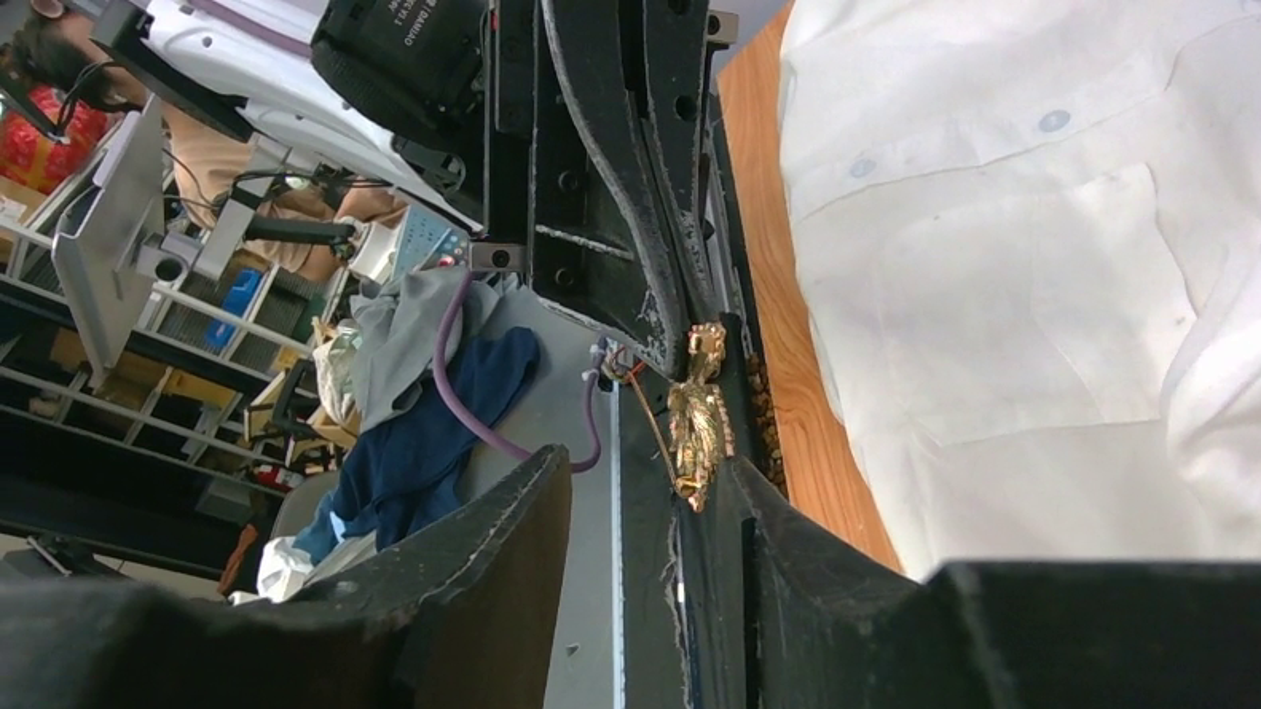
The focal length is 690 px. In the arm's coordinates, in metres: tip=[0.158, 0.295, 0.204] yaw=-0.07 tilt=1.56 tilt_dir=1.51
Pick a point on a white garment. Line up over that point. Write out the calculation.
White garment: pixel (1054, 158)
Spot straight below the gripper: (688, 484)
Gap right in the image ≈ 0.091 m
Gap up in the image ≈ 0.183 m
Image right, in the arm's axes = (cos(yaw), sin(yaw)) = (cos(-0.07), sin(-0.07)) = (0.998, -0.070)
Image up, in the arm's axes = (-sin(yaw), cos(yaw)) = (0.070, 0.998)
Move = gap right · image right + gap up · image up = 0.091 · (0.998, -0.070) + 0.183 · (0.070, 0.998) = (0.104, 0.176) m
Goal = tip + move = (0.158, 0.295) + (0.104, 0.176) = (0.262, 0.471) m
Length of the move = √(0.104² + 0.176²) = 0.204 m
Already lined up (within 0.02 m)? 0.204 ≥ 0.02, so no
